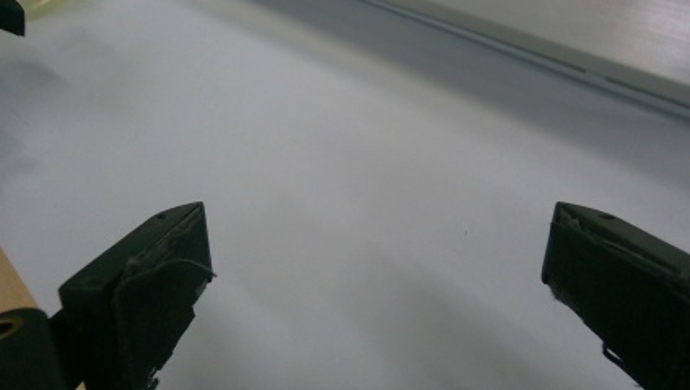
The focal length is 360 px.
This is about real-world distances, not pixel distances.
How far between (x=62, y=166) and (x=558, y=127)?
10.35 inches

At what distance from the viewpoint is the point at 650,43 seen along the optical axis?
0.17 meters

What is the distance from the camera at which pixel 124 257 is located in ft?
0.21

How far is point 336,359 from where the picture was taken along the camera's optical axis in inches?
5.08

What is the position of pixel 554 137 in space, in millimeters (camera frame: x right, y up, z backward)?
(101, 27, -169)

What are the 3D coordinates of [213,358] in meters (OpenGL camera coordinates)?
(-0.050, -0.062, -0.134)

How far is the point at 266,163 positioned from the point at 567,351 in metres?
0.15

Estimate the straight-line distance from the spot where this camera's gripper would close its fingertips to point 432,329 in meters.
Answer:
0.05

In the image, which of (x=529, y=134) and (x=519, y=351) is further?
(x=529, y=134)

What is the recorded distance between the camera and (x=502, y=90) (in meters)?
0.19

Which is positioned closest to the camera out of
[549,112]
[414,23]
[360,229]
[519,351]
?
[519,351]

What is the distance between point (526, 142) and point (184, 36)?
23.0 centimetres

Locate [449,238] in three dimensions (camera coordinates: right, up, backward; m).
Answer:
(0.044, -0.018, -0.149)

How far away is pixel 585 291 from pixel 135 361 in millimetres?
91

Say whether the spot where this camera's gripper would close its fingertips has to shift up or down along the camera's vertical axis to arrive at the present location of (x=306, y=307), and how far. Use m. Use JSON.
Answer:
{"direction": "down", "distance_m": 0.038}

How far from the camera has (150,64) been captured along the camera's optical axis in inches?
9.25

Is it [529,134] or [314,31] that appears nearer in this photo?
[529,134]

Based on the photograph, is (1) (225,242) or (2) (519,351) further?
(1) (225,242)

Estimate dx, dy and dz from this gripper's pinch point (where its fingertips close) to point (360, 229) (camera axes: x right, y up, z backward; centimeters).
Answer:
(-0.2, -0.9, -4.3)

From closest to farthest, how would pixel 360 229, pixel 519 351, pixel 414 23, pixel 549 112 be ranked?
pixel 519 351 → pixel 360 229 → pixel 549 112 → pixel 414 23

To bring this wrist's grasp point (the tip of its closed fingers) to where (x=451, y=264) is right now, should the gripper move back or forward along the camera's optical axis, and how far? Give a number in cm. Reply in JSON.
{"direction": "forward", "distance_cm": 3.0}

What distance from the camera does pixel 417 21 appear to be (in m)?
0.22

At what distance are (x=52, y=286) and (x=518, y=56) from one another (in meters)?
0.26

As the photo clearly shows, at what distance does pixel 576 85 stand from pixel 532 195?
7.5cm

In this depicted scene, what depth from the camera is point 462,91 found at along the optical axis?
190 millimetres

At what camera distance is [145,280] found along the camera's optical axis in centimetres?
6.5

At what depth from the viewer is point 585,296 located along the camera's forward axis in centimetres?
7.7
